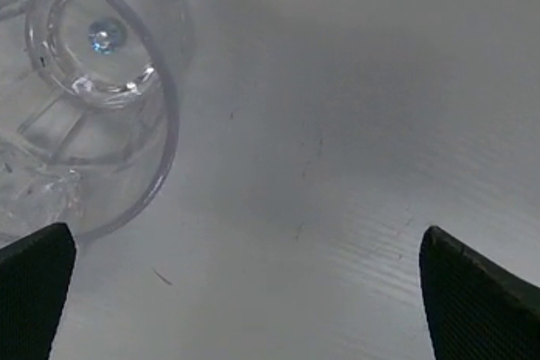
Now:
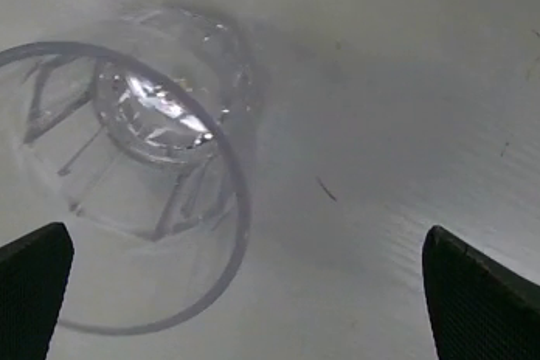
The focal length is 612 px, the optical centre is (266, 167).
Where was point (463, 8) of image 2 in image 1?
[239, 130]
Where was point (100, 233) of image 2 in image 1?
out of view
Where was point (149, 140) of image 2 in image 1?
hidden
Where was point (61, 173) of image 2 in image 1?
out of view
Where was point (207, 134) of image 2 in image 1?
hidden
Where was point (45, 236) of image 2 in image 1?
on the gripper
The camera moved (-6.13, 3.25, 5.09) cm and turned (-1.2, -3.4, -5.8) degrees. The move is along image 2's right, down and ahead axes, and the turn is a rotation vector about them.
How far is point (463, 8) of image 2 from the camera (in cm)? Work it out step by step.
In image 1: (239, 130)
Lens distortion: small
Without the rotation = (239, 130) rotated by (1.2, 3.4, 5.8) degrees = (280, 116)
Disparity in x = 280 - 463 = -183 px
Pixels from centre = 280 - 266 = 14 px
Depth = (focal length × move right - pixels from centre × move ahead) / disparity = (612 × (-6.13) - 14 × 5.09) / (-183) = (-3751.56 - 71.26) / (-183) = -3822.82 / (-183) = 20.9 cm
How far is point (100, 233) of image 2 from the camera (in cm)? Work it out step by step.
In image 1: out of view, so can't triangulate
Estimated depth ≈ 26.5 cm
